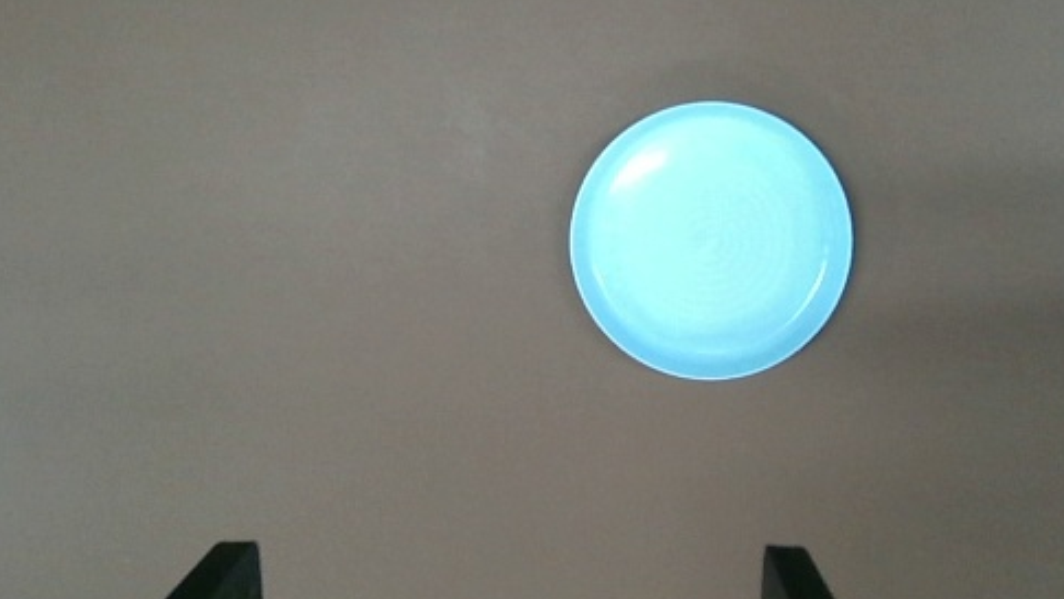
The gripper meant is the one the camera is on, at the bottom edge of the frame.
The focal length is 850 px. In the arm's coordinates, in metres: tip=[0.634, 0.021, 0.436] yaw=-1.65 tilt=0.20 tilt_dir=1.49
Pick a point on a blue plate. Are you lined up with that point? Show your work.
Blue plate: pixel (711, 218)
Going straight down, the gripper lands at: (673, 306)
Gap right in the picture: about 0.026 m
Gap up in the picture: about 0.060 m
Picture right, in the arm's axes = (cos(yaw), sin(yaw)) = (cos(-1.65), sin(-1.65)) = (-0.079, -0.997)
Picture up, in the arm's axes = (-sin(yaw), cos(yaw)) = (0.997, -0.079)
Move = gap right * picture right + gap up * picture up = 0.026 * (-0.079, -0.997) + 0.060 * (0.997, -0.079) = (0.058, -0.031) m
Goal = tip + move = (0.634, 0.021) + (0.058, -0.031) = (0.692, -0.010) m
Distance to move = sqrt(0.058^2 + (-0.031)^2) = 0.066 m
Lined up (within 0.02 m)? 0.066 >= 0.02, so no
